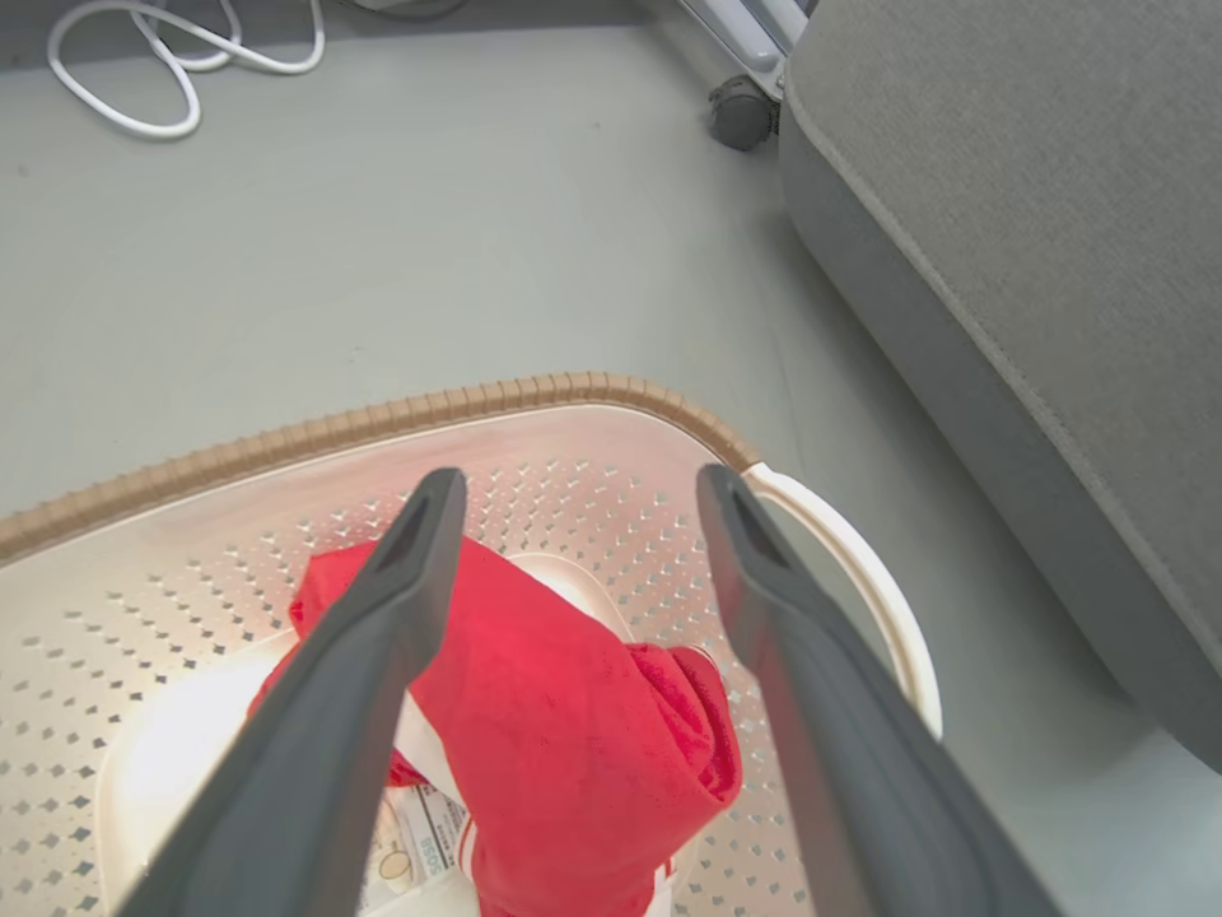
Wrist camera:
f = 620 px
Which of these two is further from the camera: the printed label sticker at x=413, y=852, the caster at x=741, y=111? the caster
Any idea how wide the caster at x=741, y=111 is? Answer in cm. approx. 6.8 cm
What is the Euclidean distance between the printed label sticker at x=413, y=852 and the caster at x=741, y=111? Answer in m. approx. 0.601 m
